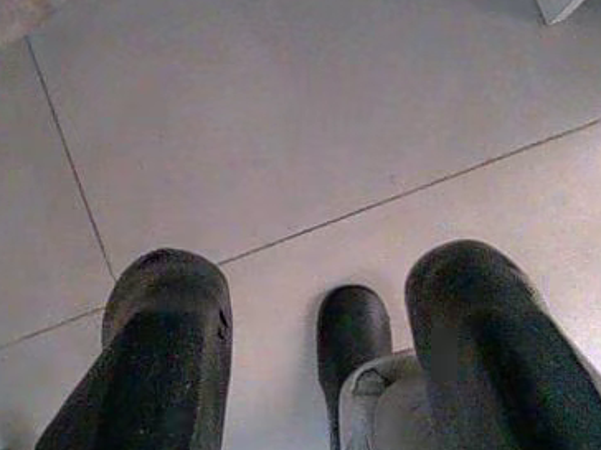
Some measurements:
Input: Give the pixel coordinates of any pale floor tiles.
Output: (405, 68)
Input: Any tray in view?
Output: No.
Input: i need the depth for the point at (293, 322)
Output: 0.624 m.
